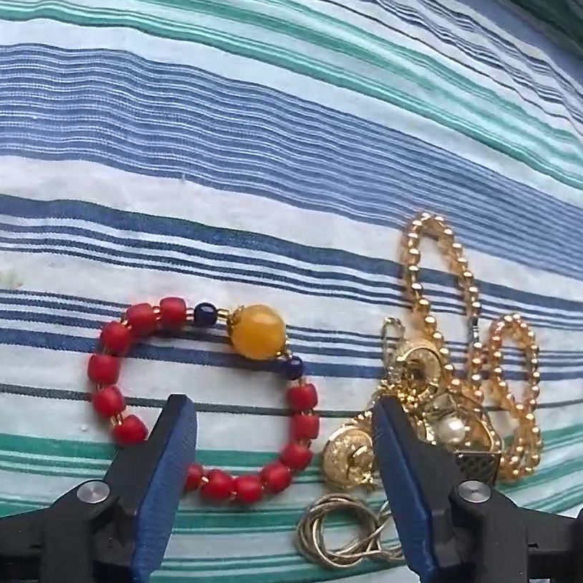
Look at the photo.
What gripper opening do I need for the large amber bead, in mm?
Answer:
17mm
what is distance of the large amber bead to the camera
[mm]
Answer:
135mm
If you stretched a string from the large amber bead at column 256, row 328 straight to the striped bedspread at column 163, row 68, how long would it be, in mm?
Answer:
108mm
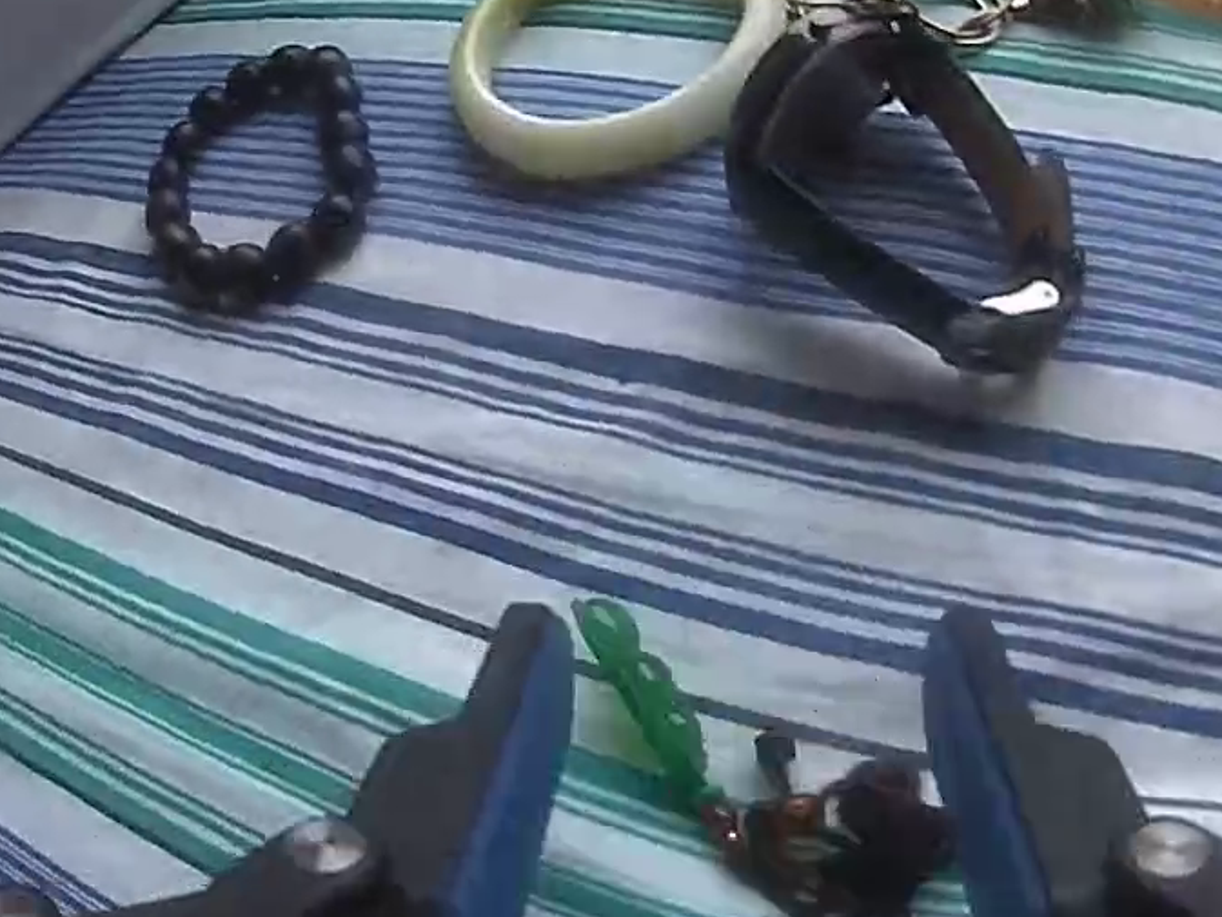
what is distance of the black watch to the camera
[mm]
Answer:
199mm
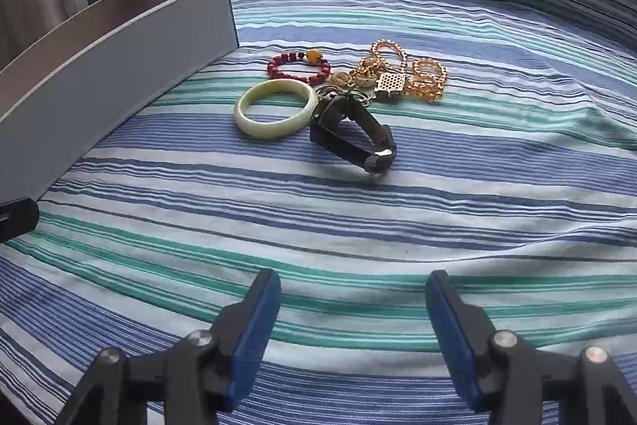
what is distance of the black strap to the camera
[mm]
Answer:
250mm
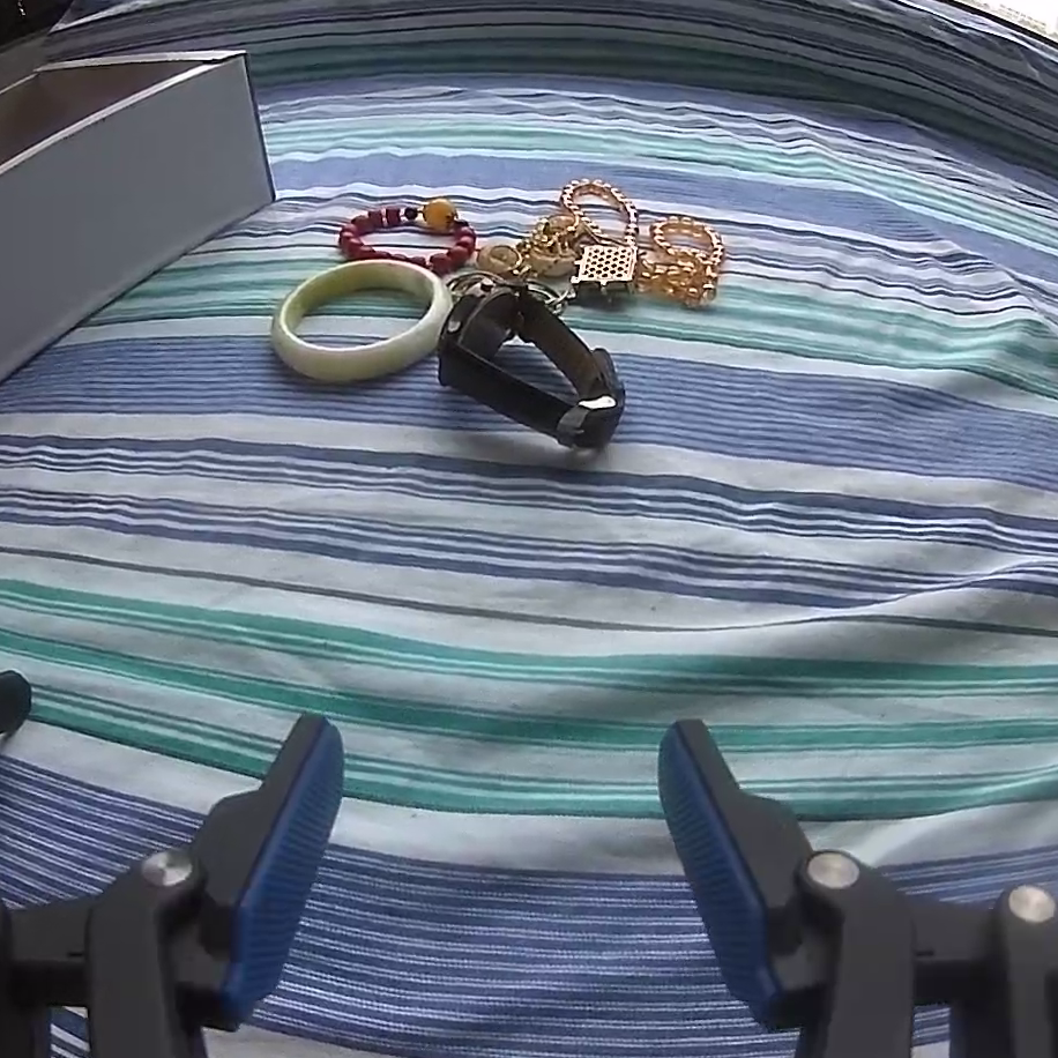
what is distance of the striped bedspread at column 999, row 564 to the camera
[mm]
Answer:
215mm
